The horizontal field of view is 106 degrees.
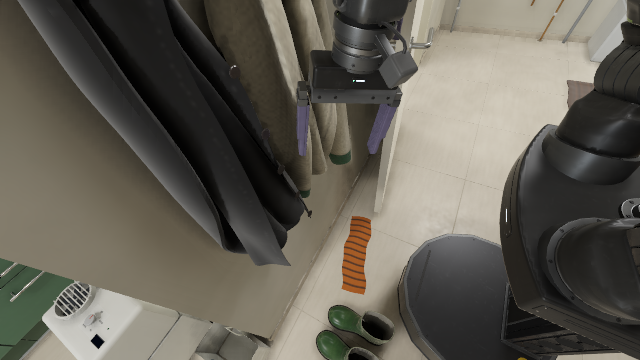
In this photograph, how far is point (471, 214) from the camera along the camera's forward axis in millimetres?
1527

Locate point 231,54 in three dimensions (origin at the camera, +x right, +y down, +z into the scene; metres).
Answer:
(-0.146, -0.208, 0.406)

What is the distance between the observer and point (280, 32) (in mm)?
346

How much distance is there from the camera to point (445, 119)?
6.729ft

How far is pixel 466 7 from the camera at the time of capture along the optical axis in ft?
8.93

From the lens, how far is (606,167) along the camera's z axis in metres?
0.48

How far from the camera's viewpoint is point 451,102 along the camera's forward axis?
2171mm

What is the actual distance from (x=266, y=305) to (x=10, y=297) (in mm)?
1225

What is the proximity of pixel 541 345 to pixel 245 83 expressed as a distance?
1204 mm

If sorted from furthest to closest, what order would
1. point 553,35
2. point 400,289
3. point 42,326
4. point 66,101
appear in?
point 553,35
point 42,326
point 400,289
point 66,101

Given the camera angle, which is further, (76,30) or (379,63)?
(379,63)

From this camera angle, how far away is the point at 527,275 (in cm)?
43.1

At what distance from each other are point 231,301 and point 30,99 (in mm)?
692

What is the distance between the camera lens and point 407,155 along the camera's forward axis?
186.5 centimetres

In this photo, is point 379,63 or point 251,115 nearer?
point 379,63

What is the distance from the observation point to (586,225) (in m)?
0.39

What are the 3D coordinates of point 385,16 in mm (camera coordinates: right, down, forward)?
(64, -160, 240)

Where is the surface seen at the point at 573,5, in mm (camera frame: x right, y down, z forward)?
(2416, -1663, 2340)

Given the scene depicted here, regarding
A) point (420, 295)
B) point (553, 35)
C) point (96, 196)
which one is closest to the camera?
point (96, 196)

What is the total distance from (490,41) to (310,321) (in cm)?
329.1

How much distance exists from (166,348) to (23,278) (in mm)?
802

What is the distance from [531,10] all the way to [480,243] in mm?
2794

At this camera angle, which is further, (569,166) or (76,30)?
(569,166)
